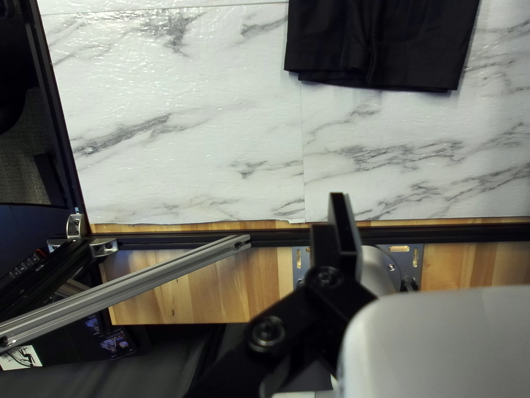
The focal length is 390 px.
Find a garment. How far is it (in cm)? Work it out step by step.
Location: (388, 44)
Opposite edges: (286, 46), (468, 46)
Size in pixels = 468 - 286 = 182 px
Physical size ≈ 20.8 cm
Depth = focal length × physical size / size in pixels = 390 × 20.8 / 182 = 44.6 cm
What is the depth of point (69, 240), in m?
0.54
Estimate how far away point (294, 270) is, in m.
0.57
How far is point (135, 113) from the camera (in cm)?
49.6
